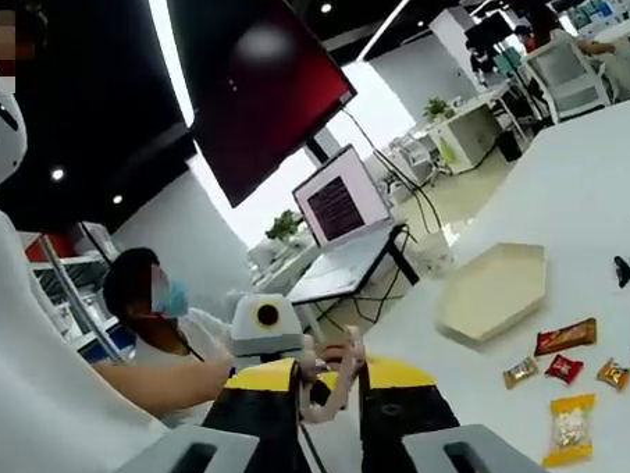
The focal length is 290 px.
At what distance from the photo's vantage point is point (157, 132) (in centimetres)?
316.2

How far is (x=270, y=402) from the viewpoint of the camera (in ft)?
0.244

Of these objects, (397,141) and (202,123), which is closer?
(202,123)

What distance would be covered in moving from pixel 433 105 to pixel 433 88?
1.876 m

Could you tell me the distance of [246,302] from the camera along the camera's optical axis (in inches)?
11.69

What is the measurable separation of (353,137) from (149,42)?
3718mm

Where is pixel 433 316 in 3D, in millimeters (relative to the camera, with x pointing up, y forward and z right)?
(-150, 499, 216)

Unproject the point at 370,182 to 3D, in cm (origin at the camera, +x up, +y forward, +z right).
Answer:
(13.9, 74.9, 14.5)

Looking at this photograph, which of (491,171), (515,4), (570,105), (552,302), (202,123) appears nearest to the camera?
(552,302)

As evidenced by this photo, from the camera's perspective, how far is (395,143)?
4517 mm

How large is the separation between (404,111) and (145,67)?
14.642ft

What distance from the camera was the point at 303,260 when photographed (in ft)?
6.581

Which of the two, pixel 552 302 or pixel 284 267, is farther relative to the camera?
pixel 284 267

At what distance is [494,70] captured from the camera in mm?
3088

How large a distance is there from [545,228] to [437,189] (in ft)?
12.132

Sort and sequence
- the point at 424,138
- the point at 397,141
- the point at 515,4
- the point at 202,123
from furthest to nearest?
1. the point at 397,141
2. the point at 424,138
3. the point at 515,4
4. the point at 202,123

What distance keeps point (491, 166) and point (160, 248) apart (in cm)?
479.8

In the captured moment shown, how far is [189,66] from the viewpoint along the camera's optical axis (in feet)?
8.383

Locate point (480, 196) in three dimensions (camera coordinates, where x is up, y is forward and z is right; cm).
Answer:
(39.0, 263.6, 168.0)

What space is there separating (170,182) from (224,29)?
2586mm

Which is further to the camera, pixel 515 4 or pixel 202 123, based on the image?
pixel 515 4

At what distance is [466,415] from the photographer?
27.2cm

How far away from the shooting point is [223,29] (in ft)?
7.792
